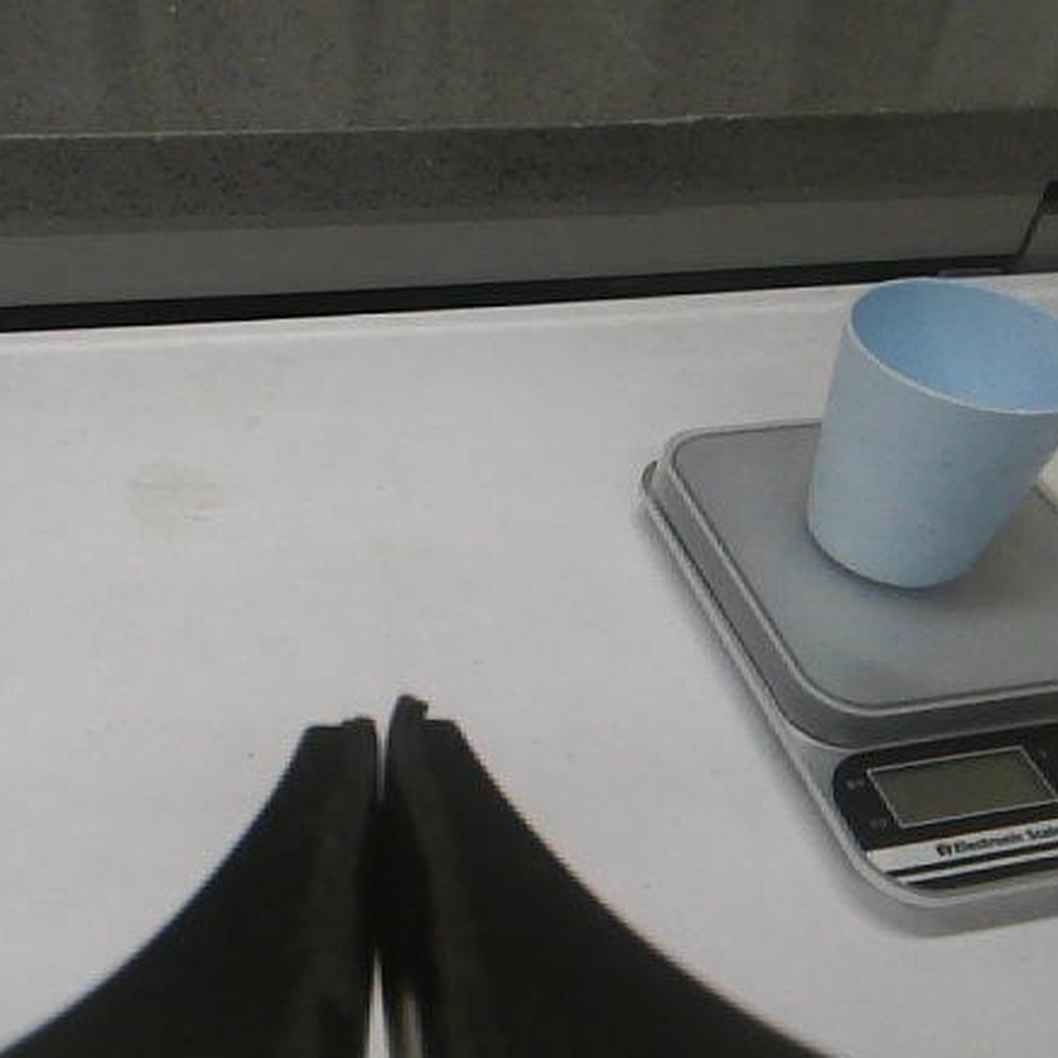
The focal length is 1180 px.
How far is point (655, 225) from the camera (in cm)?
61.0
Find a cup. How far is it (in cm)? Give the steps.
Pixel: (938, 428)
Edges: (913, 589), (988, 291)
Apparent size = sqrt((988 - 913)**2 + (589 - 291)**2) = 307 px
Physical size ~ 10.1 cm
Distance from the camera = focal length * physical size / apparent size = 1180 * 10.1 / 307 = 38.8 cm
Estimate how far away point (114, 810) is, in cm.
36.9
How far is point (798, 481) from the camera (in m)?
0.45
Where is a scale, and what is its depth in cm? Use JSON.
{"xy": [1054, 655], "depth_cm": 38.8}
